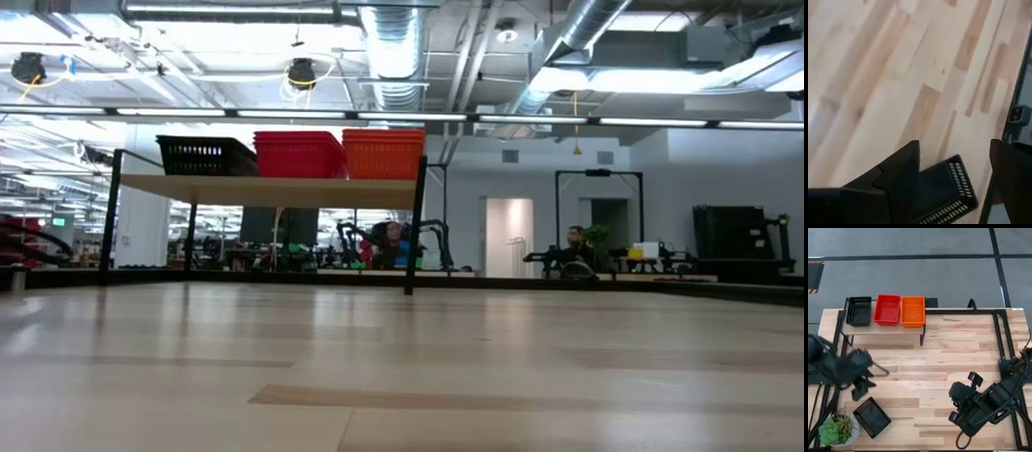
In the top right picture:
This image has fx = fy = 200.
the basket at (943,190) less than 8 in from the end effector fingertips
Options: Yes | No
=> No
